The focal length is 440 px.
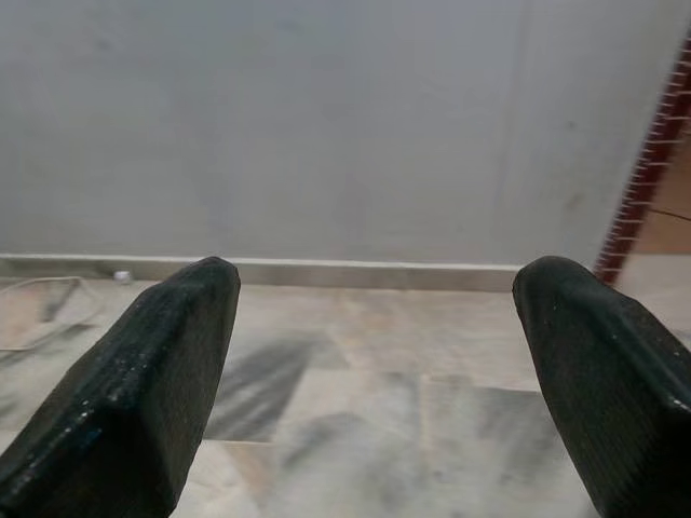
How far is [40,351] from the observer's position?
1067mm

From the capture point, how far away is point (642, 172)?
921mm

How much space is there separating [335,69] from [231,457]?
80.5 centimetres

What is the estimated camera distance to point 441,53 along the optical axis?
2.790 feet

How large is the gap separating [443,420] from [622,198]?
25.58 inches

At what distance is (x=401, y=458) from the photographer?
0.83m

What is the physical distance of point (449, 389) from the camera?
0.93 metres

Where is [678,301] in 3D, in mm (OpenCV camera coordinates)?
(882, 118, 1118)

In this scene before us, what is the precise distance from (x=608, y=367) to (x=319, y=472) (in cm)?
85.4

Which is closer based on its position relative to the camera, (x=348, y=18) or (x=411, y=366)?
(x=348, y=18)

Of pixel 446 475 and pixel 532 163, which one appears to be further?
pixel 532 163

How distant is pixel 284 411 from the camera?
2.988ft

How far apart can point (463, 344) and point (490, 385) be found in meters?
0.12

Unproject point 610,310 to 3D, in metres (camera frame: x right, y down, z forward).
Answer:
(0.044, 0.009, 0.070)

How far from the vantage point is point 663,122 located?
0.87 meters

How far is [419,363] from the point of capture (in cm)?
98.9

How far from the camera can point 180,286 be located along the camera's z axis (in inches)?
3.02

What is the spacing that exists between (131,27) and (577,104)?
924 mm

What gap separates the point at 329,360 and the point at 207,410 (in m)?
0.94

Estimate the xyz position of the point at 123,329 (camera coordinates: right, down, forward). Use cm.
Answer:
(-3.4, 1.1, 6.6)
